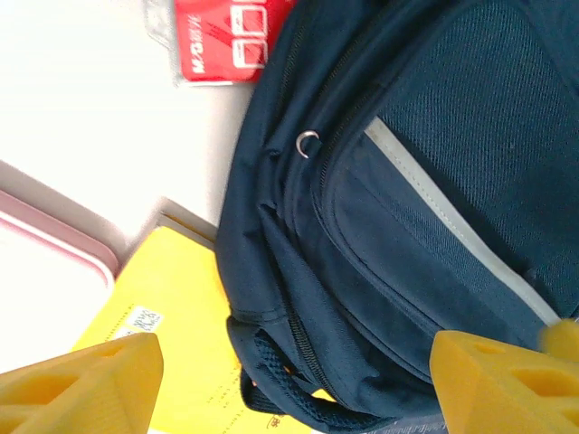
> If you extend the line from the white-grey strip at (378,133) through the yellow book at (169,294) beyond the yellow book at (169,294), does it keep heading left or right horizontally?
Left
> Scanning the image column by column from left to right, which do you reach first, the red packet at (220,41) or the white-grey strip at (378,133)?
The red packet
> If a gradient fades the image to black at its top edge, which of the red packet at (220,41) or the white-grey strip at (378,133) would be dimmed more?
The red packet
